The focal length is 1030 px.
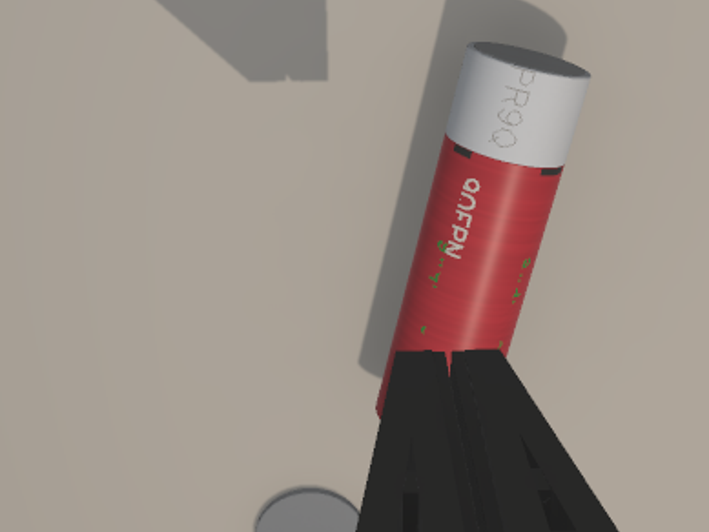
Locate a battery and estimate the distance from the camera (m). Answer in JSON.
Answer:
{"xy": [489, 201], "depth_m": 0.167}

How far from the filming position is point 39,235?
191mm

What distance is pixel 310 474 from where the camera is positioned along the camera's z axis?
0.691ft

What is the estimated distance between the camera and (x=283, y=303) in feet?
0.643

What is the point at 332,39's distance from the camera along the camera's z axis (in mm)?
177

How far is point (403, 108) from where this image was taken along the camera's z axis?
182 millimetres

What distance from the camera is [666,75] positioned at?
7.08 inches

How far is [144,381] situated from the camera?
20.2cm

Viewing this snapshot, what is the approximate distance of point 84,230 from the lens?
19.0 cm
